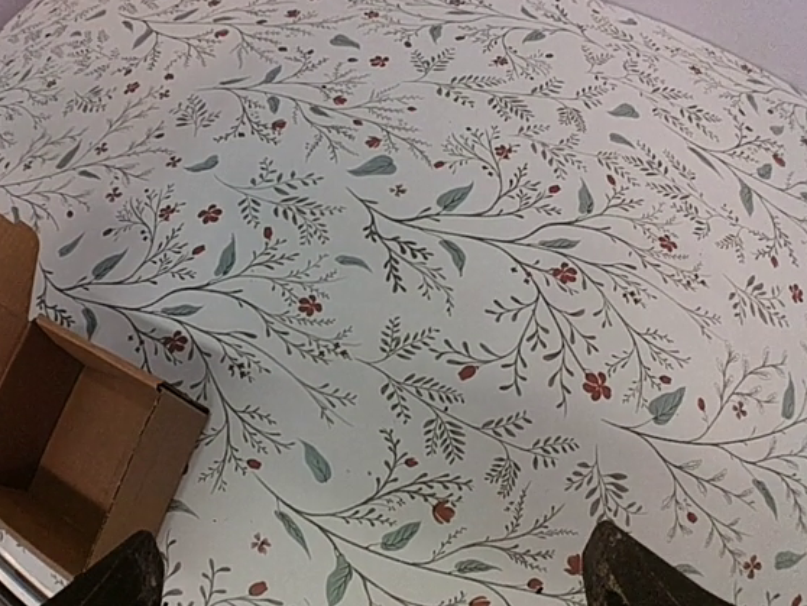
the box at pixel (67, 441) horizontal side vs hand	Left
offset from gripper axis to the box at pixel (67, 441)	Left 19.1 cm, down 10.2 cm
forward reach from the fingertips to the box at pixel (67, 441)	14.5 cm
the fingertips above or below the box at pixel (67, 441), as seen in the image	Below
